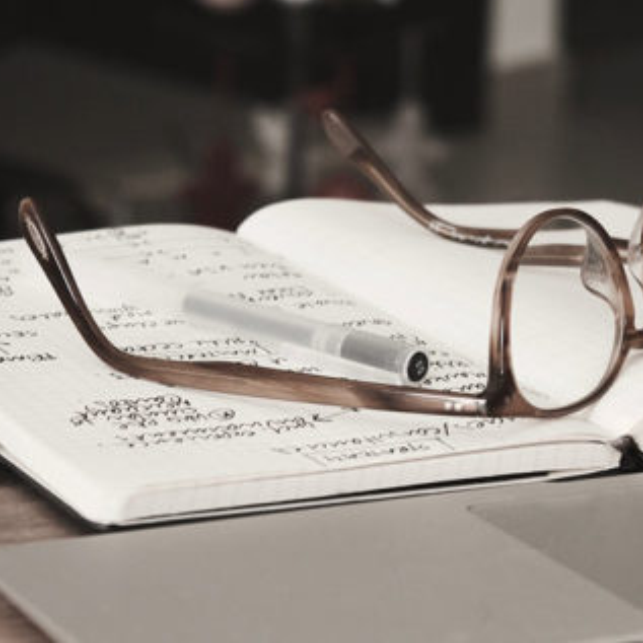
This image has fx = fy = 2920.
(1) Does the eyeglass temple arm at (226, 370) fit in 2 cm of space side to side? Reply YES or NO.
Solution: YES
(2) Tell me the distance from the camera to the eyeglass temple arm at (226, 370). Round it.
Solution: 67 cm
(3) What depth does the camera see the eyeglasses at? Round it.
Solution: 75 cm
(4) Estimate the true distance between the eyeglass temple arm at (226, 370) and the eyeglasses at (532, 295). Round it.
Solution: 11 cm
